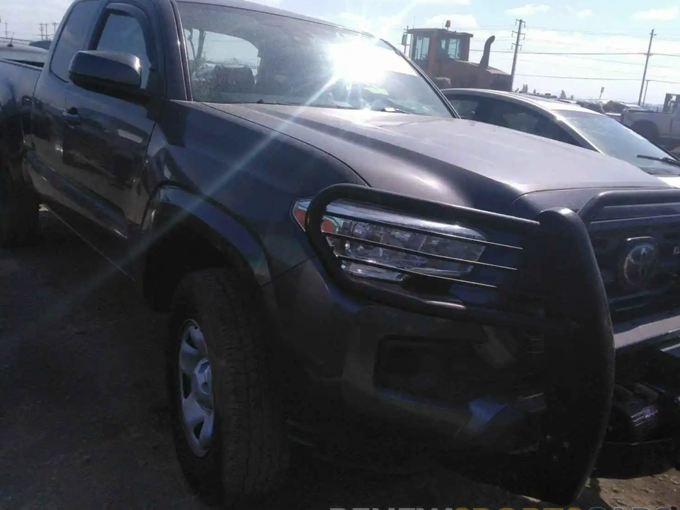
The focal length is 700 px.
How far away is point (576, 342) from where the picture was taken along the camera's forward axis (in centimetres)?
179

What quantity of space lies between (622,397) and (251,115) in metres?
1.65

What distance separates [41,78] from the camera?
175 inches

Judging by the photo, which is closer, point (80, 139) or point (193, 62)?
point (193, 62)

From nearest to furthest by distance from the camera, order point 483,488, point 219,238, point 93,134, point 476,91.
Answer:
point 219,238
point 483,488
point 93,134
point 476,91

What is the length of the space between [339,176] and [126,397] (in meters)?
1.85

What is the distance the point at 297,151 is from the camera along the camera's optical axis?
7.50 ft

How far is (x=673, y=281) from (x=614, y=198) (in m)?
0.59

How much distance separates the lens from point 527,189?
2109 millimetres

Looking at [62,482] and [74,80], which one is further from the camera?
[74,80]

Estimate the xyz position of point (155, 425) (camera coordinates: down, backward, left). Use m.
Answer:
(0.76, -3.12, 0.82)

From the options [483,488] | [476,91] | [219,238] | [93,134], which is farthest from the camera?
[476,91]

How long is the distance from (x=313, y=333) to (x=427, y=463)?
19.7 inches

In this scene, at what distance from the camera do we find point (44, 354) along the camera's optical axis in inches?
148

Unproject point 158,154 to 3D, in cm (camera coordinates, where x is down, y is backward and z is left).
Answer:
(-41, -282, 74)

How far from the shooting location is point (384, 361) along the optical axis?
1961 mm

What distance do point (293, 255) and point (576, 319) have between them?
816 mm

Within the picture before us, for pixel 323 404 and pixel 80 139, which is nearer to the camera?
pixel 323 404

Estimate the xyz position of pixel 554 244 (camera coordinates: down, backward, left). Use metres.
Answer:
(-0.03, -1.81, -0.56)

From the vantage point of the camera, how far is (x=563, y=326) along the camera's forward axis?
1.80 metres

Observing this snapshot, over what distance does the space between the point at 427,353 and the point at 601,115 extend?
5283 millimetres

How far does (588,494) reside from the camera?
289 cm

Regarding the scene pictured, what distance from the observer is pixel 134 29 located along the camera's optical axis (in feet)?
11.4
